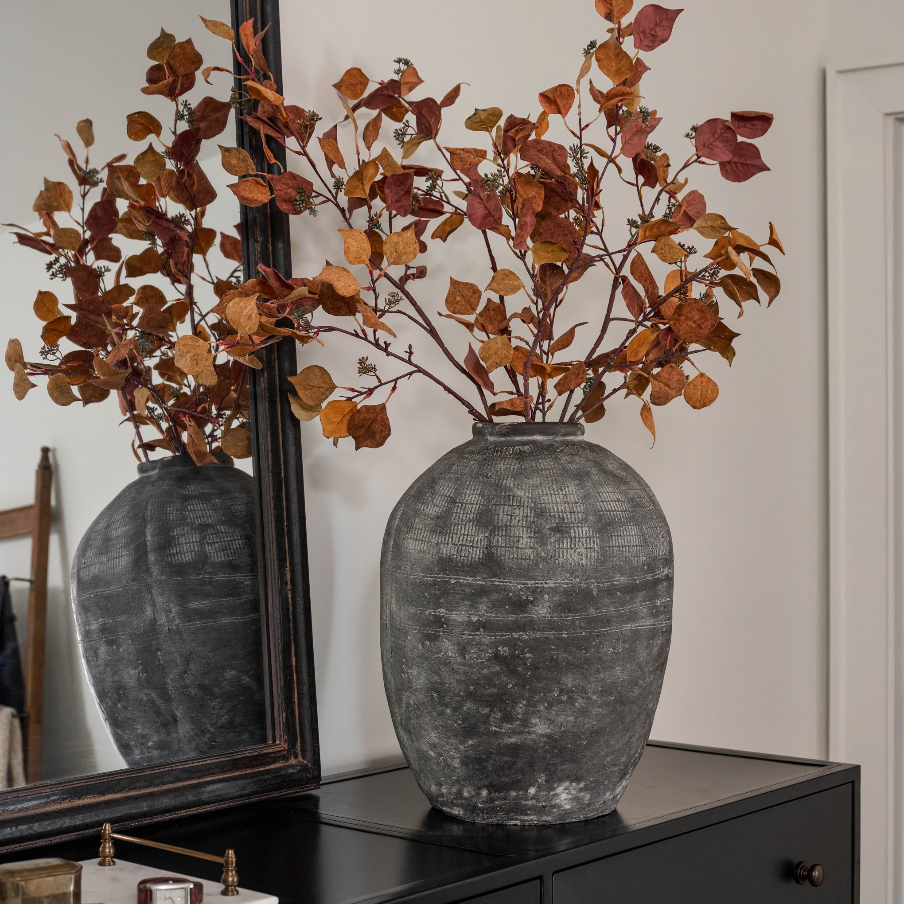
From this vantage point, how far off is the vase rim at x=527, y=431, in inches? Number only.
73.6
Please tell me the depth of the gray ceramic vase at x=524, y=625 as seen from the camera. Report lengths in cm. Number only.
174.4
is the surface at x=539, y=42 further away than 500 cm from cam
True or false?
False.
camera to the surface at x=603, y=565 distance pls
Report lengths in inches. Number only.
69.7
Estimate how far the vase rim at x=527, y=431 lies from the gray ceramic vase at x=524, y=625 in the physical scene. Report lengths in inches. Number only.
9.2
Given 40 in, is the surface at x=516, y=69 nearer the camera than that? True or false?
False.
